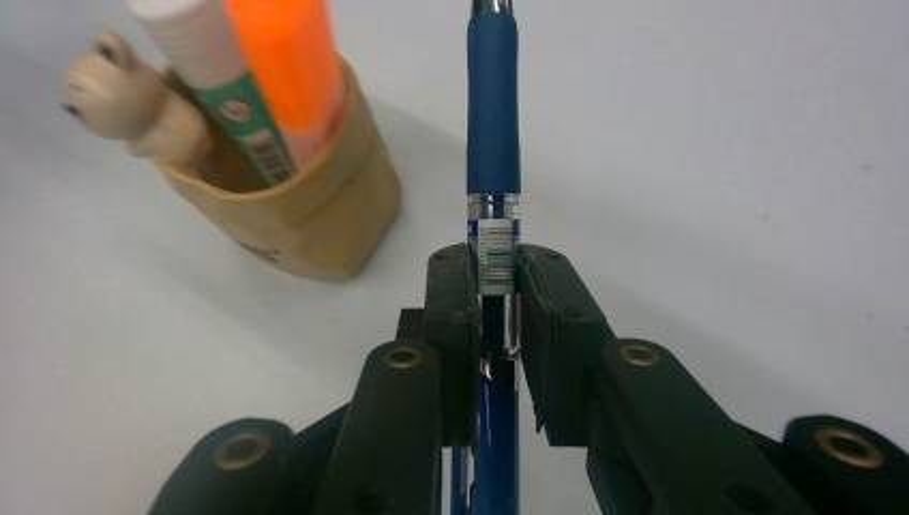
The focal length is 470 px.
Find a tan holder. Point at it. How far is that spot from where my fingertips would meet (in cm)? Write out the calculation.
Where the fingertips would meet: at (490, 292), depth: about 11.2 cm
Tan holder: at (311, 224), depth: about 15.8 cm
Ahead = object depth - fingertip depth = 15.8 - 11.2 = 4.6 cm
Right of the fingertips: about -5.7 cm
Down from the fingertips: about -2.0 cm
Distance = sqrt(ahead^2 + right^2 + down^2) = sqrt(4.6^2 + (-5.7)^2 + (-2.0)^2) = 7.6 cm
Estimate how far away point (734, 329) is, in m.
0.180
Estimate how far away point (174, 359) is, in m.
0.202
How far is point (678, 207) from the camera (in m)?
0.201
